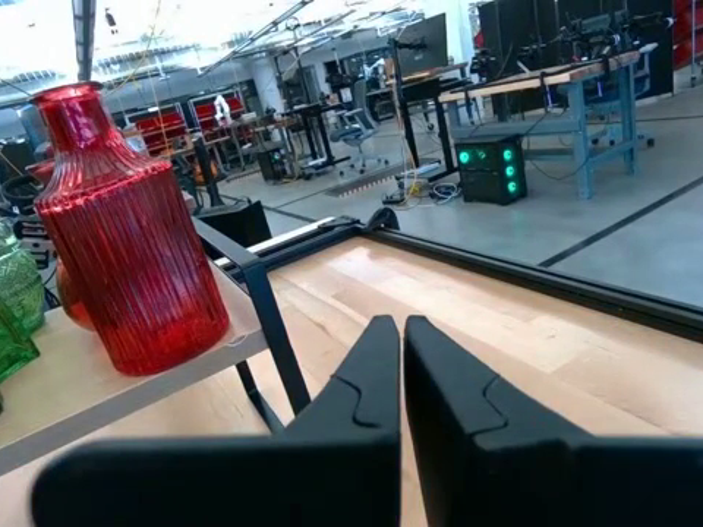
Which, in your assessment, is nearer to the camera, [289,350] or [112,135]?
[112,135]

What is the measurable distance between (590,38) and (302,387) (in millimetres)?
3605

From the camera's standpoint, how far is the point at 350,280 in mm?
664

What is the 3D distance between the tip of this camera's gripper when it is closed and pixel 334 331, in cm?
43.3

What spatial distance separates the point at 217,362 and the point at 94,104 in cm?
12.3

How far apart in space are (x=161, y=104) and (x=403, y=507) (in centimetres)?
537.3

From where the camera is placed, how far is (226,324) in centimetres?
23.5

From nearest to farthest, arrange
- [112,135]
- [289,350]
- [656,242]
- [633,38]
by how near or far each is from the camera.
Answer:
[112,135]
[289,350]
[656,242]
[633,38]

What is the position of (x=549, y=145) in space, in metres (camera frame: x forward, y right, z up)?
(3.662, 1.529, 0.909)

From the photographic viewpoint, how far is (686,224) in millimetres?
2486

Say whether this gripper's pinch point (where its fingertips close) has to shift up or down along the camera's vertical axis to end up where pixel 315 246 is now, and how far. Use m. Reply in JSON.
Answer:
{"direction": "up", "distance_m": 0.048}

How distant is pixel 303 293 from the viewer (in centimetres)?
65.4

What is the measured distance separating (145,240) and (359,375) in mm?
154

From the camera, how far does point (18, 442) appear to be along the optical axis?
0.195 meters

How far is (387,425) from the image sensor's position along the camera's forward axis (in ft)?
0.200

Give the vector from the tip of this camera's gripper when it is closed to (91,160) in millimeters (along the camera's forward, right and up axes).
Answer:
(85, -117, 61)

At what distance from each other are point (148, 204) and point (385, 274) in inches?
18.79

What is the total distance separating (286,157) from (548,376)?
5401 mm

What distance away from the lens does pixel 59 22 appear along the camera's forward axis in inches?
169.62

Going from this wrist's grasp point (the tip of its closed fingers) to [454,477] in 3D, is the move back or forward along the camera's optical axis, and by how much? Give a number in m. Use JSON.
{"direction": "back", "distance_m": 0.043}

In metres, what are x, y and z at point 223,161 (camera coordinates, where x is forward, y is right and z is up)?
(5.561, -1.507, 1.197)

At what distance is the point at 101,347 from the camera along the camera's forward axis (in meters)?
0.265

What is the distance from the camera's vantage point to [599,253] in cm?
241.8

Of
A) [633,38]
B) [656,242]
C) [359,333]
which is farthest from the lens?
[633,38]

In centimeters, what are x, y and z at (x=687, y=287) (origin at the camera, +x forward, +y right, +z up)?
(195.6, 138.4, -10.0)

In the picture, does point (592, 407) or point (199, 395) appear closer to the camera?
point (592, 407)

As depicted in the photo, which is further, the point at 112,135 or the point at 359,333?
the point at 359,333
